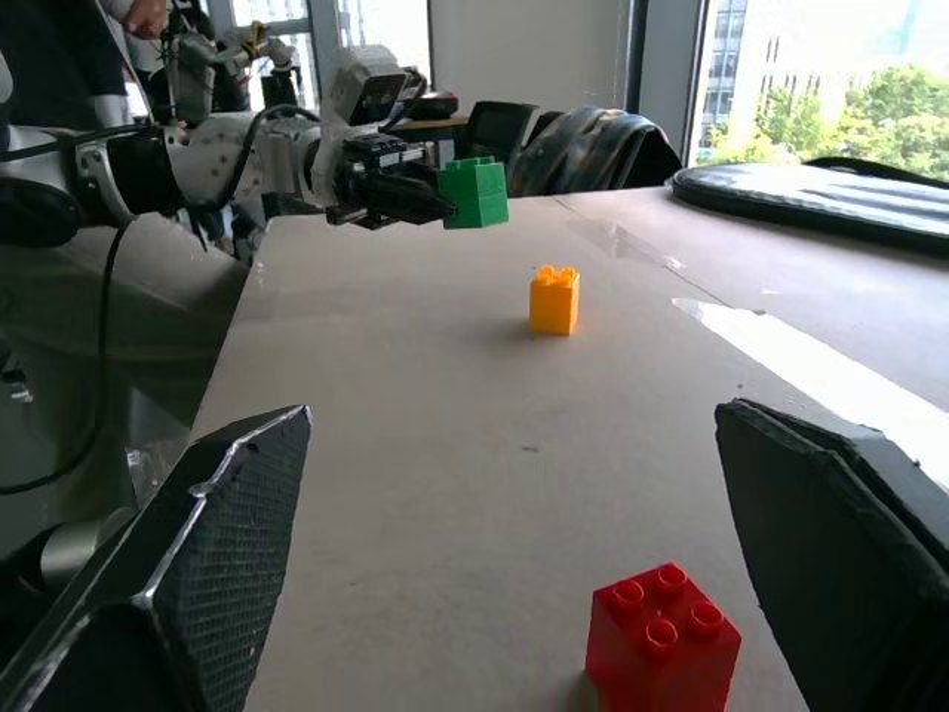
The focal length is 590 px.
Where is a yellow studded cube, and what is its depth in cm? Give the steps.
Location: (555, 298)
Edge pixels: (552, 334), (556, 269)
Apparent size = √((556 − 552)² + (334 − 269)²) = 65 px
True size ≈ 4.7 cm
Depth = focal length × true size ÷ apparent size = 590 × 4.7 ÷ 65 = 42.7 cm
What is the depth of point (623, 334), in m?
0.41
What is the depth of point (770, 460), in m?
0.08
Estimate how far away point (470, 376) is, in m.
0.37
